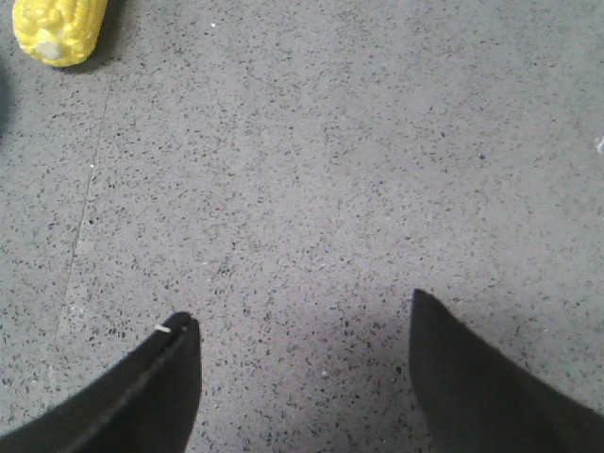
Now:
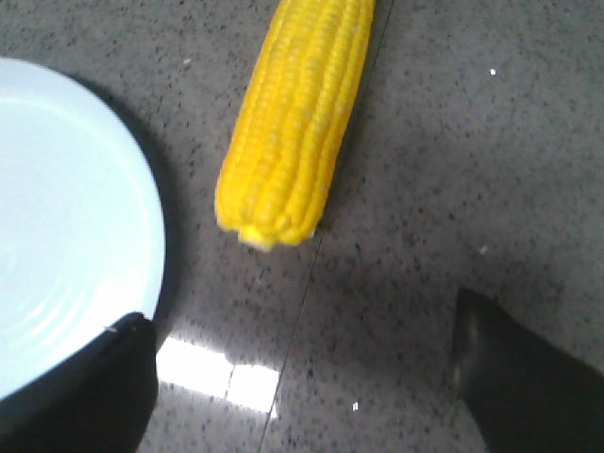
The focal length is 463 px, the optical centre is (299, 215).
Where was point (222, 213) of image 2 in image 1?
[18, 29]
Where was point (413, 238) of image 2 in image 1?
[181, 50]
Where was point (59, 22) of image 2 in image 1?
out of view
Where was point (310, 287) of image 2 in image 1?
[110, 94]
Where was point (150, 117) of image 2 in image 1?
out of view
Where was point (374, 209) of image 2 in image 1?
[150, 41]
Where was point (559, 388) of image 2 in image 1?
on the gripper
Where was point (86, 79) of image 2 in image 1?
out of view
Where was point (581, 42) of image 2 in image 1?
out of view
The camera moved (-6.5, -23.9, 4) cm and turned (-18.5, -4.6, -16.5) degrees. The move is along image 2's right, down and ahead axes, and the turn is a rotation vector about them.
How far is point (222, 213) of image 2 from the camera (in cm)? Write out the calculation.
In image 1: (18, 29)
Lens distortion: small
Without the rotation = (18, 29) rotated by (18.5, 4.6, 16.5) degrees = (105, -252)
Shift in y = -252 - 213 = -465 px
Pixels from centre = -252 - 215 = -467 px
Depth = (focal length * move down - pixels from centre * move ahead) / shift = (463 * (-23.9) - (-467) * 4) / (-465) = (-11065.7 - (-1868)) / (-465) = -9197.7 / (-465) = 19.8 cm
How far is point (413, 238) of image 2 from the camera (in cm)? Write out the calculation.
In image 1: (181, 50)
Lens distortion: small
Without the rotation = (181, 50) rotated by (18.5, 4.6, 16.5) degrees = (285, -171)
Shift in y = -171 - 238 = -409 px
Pixels from centre = -171 - 215 = -386 px
Depth = (focal length * move down - pixels from centre * move ahead) / shift = (463 * (-23.9) - (-386) * 4) / (-409) = (-11065.7 - (-1544)) / (-409) = -9521.7 / (-409) = 23.3 cm
